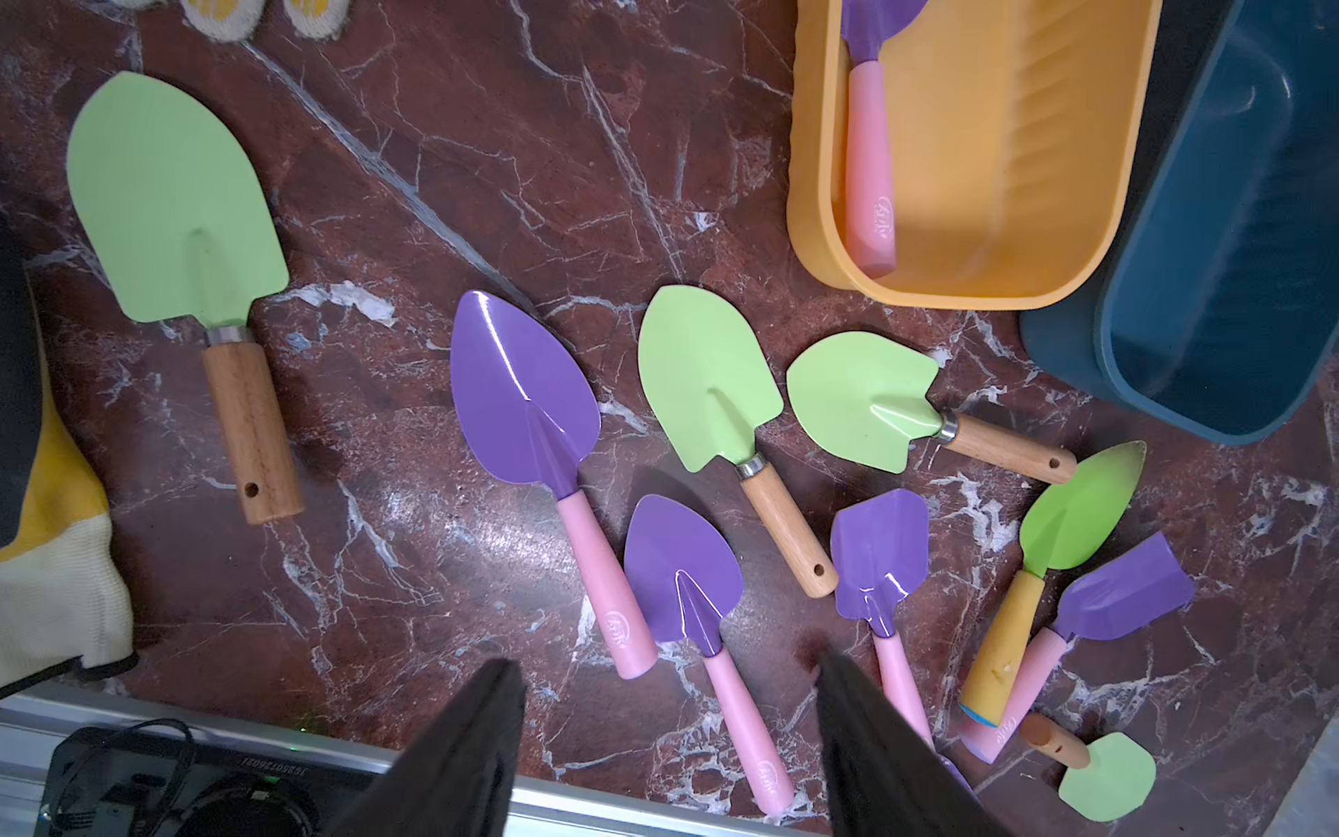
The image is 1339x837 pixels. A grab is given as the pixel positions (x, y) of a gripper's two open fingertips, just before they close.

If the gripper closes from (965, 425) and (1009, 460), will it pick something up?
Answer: No

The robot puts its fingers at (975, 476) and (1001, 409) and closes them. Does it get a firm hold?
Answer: Yes

